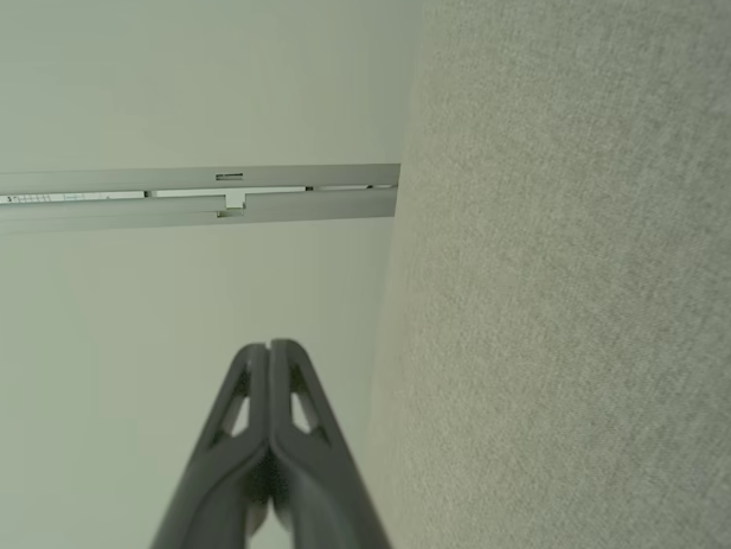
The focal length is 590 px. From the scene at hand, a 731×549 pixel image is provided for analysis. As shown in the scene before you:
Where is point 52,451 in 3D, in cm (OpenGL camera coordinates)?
(-49.9, -28.5, -85.2)

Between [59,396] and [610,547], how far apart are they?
0.81 meters

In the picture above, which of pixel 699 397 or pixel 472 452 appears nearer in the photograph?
pixel 699 397

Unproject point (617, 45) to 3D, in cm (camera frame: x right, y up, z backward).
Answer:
(8.3, 7.7, -21.9)

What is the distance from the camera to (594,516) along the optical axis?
22.8 centimetres

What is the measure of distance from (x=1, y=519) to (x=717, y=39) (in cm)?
111.8

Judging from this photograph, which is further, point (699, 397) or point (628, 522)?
point (628, 522)

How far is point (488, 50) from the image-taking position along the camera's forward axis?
0.31 meters

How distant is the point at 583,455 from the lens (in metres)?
0.23

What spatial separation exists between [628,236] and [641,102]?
0.04 m

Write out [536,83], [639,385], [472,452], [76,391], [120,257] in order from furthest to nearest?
1. [76,391]
2. [120,257]
3. [472,452]
4. [536,83]
5. [639,385]

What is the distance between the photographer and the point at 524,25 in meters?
0.28

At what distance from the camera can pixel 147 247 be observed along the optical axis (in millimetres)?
754

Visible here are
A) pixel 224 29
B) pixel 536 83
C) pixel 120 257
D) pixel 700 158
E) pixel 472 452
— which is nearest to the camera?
pixel 700 158

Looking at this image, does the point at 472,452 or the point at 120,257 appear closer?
the point at 472,452

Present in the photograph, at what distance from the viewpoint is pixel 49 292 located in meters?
0.74

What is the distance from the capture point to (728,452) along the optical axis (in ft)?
0.58

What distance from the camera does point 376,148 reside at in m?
0.79

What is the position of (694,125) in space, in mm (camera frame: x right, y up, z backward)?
(92, 42, -187)

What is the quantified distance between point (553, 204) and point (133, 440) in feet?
2.71

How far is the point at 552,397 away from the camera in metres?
0.25

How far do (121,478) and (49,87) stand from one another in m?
0.63
